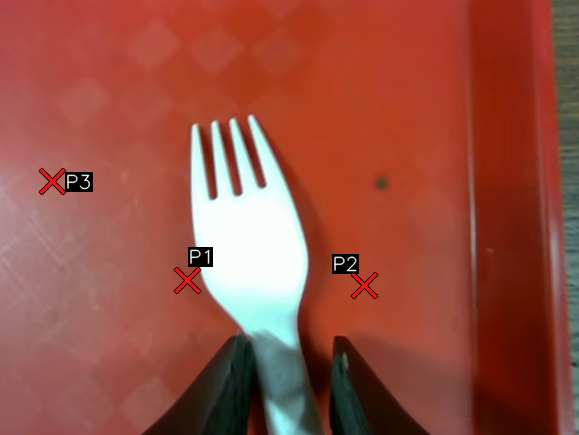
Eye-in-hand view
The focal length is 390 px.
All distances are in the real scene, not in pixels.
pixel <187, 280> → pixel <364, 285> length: 4.6 centimeters
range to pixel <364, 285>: 10.4 centimeters
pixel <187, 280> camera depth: 10.2 centimeters
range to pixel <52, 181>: 10.5 centimeters
